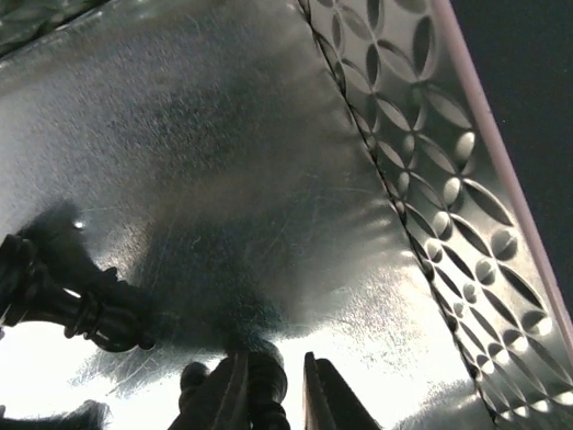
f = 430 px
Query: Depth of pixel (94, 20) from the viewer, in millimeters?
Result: 85 millimeters
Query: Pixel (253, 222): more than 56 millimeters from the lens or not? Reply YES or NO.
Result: YES
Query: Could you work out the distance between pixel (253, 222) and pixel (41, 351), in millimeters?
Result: 56 millimeters
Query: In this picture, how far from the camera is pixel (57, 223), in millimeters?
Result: 90 millimeters
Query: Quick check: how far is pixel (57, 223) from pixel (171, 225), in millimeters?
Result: 24 millimeters
